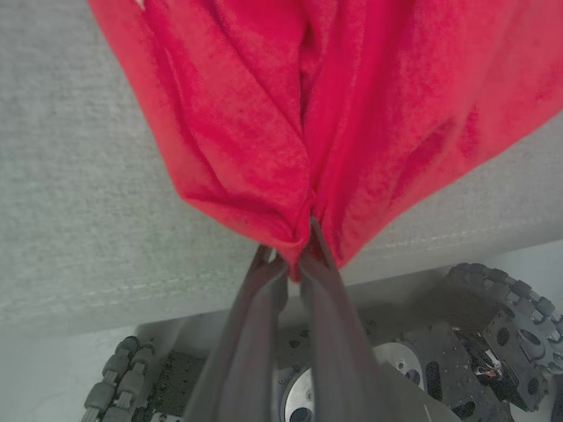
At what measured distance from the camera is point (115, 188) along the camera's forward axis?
10.6 cm

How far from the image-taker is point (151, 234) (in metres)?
0.114

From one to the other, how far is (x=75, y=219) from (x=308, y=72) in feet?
0.317

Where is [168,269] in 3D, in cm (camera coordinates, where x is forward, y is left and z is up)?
(11.8, 4.5, -2.3)

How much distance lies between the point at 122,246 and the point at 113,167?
3.0 cm

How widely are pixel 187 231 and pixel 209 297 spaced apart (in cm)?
3.0

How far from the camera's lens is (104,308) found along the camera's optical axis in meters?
0.119

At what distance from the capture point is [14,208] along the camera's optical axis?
0.101m

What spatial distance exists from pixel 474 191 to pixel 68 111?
0.572 feet

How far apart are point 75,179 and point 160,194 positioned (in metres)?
0.027

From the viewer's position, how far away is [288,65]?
0.090 m

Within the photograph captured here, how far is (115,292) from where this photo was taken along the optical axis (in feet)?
0.385

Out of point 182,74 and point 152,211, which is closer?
point 182,74

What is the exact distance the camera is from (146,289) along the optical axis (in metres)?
0.120

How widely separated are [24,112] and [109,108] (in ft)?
0.080

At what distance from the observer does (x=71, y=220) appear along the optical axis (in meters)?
0.106

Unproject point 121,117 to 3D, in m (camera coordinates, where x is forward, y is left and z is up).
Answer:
(0.099, 0.053, 0.031)

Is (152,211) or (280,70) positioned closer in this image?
(280,70)

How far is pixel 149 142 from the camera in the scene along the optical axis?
101 millimetres

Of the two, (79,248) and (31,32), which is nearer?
(31,32)

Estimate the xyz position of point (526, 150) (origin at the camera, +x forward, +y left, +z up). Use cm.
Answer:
(13.8, -13.1, 3.2)
